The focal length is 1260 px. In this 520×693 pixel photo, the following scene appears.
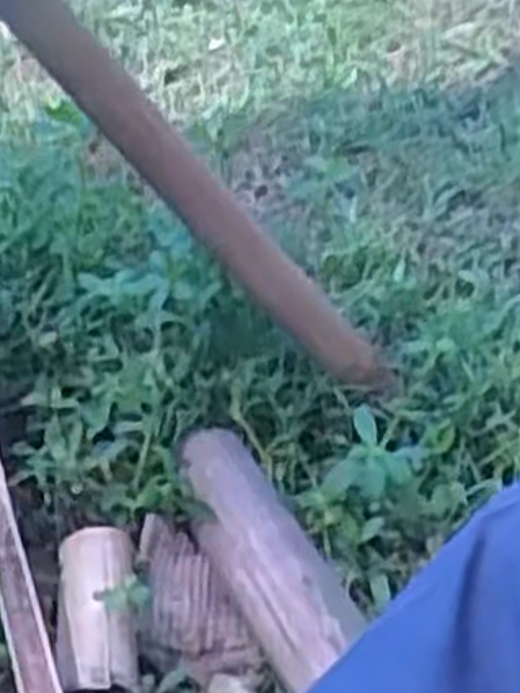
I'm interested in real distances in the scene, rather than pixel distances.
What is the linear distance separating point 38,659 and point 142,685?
0.250ft

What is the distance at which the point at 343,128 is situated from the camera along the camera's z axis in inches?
57.82

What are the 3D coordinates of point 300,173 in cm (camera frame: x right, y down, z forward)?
(4.2, -18.4, 139.0)

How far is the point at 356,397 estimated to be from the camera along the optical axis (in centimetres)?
102.1

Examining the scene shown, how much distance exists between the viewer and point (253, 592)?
0.882 m

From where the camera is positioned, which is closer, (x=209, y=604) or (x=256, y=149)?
(x=209, y=604)

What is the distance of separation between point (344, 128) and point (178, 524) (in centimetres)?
65.6

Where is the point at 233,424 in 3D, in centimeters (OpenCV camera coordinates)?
(-2.1, 6.4, 101.9)

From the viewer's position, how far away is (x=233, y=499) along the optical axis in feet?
3.067

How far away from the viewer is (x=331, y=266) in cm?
121.6

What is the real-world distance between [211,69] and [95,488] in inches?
32.16

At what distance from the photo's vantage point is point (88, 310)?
1056mm

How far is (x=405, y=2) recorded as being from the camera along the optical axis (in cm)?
182.0

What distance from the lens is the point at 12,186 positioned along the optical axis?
3.695 feet

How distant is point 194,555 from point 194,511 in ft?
0.129

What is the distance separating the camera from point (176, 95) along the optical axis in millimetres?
1501

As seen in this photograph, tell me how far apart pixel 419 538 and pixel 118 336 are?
29.9 centimetres

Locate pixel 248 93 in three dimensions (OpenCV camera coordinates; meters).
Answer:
(-0.016, -0.298, 1.544)

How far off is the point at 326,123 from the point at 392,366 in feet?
1.648
